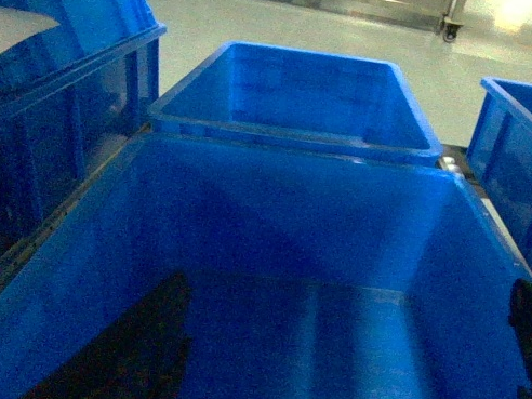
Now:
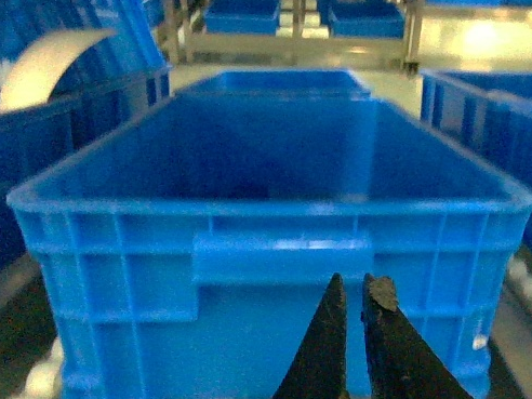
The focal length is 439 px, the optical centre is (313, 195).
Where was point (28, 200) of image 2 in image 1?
out of view
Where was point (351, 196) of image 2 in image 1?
[386, 292]
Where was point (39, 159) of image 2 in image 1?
out of view
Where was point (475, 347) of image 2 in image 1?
out of view
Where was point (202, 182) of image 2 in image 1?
[180, 251]
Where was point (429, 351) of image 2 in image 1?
on the gripper
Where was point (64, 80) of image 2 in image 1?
out of view
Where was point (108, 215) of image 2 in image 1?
out of view
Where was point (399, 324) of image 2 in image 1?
on the gripper
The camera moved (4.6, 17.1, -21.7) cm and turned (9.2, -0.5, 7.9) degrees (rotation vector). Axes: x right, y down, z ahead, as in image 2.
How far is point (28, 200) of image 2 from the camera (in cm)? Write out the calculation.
In image 1: out of view, so can't triangulate
Depth ≈ 24.1 cm
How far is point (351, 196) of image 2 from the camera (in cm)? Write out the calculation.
In image 1: (386, 292)
Lens distortion: small
With the camera's turn undone = (386, 292) rotated by (-9.2, 0.5, -7.9) degrees = (412, 357)
Shift in y = 357 − 196 = 161 px
Pixels from centre = 357 − 195 = 162 px
Depth = (focal length × move down − pixels from centre × move ahead) ÷ shift = (439 × 17.1 − 162 × (-21.7)) ÷ 161 = (7506.9 − (-3515.4)) ÷ 161 = 11022.3 ÷ 161 = 68.5 cm
